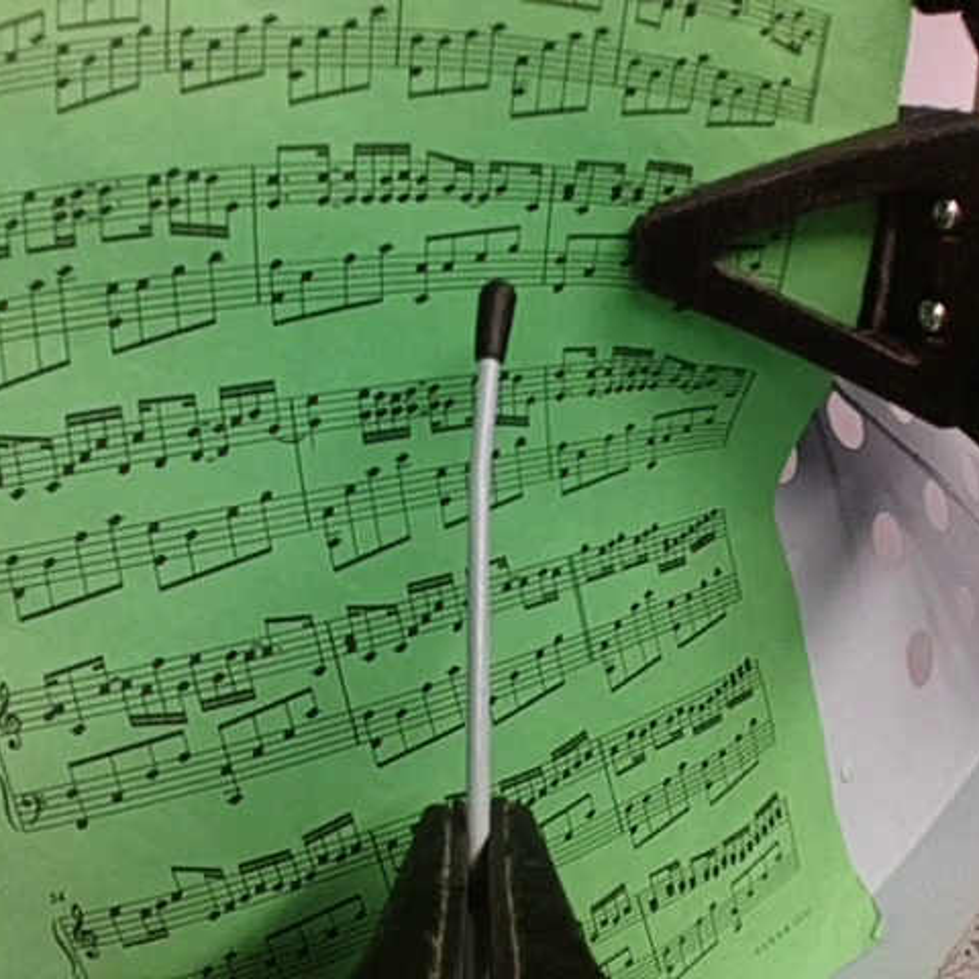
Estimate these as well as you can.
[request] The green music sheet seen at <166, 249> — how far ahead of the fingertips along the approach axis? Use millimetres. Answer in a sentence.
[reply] The axial distance from the jaws to the green music sheet seen at <166, 249> is 39 millimetres.
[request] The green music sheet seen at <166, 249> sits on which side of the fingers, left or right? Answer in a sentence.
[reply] To bring the tool in line with the green music sheet seen at <166, 249>, nudge it left.
